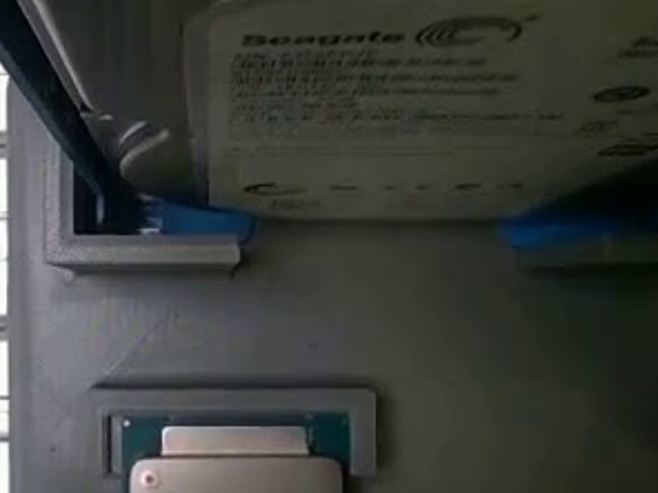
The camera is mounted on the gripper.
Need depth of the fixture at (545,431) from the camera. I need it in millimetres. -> 188 mm
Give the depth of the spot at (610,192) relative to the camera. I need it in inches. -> 6.0 in
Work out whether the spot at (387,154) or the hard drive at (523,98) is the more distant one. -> the spot at (387,154)
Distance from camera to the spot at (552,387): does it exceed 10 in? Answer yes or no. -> no
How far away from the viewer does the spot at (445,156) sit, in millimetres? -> 120 mm
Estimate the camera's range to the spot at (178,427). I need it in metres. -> 0.168 m
